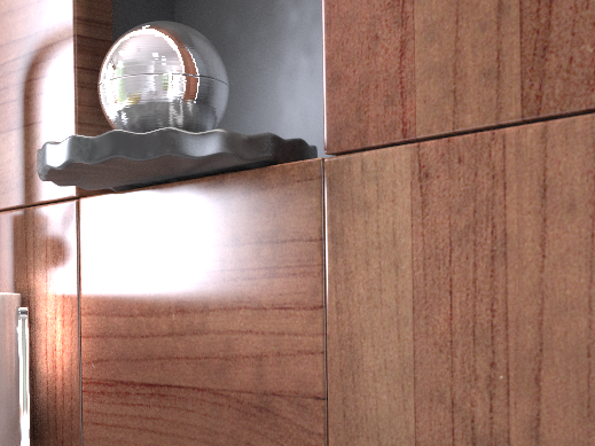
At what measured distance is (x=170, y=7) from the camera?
40.0 inches

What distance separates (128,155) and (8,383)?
0.28m

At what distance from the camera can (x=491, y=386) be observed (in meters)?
0.58

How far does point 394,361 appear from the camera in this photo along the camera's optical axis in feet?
2.09

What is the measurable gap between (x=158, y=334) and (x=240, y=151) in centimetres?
19

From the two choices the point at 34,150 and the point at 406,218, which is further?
the point at 34,150

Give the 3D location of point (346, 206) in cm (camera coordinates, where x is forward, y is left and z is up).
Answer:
(67, -3, 1)

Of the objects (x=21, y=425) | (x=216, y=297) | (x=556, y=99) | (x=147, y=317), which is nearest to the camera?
(x=556, y=99)

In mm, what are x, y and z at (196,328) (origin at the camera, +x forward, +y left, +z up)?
(786, 79, -82)

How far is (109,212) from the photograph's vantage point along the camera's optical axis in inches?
34.7

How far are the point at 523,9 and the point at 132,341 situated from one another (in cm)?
44

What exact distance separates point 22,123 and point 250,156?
1.21 feet

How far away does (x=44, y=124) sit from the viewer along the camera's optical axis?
0.97 metres

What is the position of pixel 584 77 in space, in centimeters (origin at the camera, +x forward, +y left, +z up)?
(55, -15, 8)

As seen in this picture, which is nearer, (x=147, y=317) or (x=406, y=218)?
(x=406, y=218)

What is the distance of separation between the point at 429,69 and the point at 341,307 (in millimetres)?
164

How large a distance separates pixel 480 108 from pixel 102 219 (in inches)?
16.0

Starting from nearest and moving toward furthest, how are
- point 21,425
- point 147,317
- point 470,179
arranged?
point 470,179 < point 147,317 < point 21,425

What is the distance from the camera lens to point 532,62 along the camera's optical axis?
57cm

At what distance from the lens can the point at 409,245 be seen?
0.63m

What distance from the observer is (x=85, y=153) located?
720 millimetres

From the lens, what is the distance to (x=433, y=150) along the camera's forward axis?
2.04 ft

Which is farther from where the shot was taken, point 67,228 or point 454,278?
point 67,228
